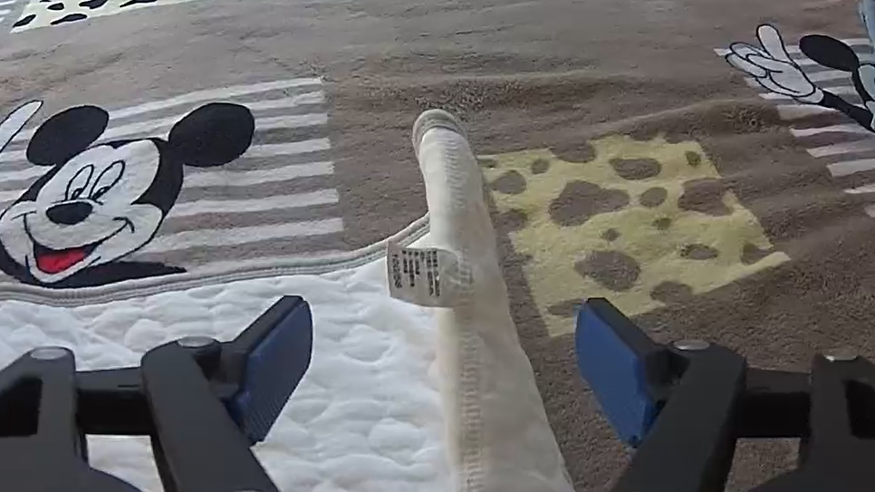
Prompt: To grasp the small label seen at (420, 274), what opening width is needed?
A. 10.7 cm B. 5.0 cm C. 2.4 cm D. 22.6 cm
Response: C

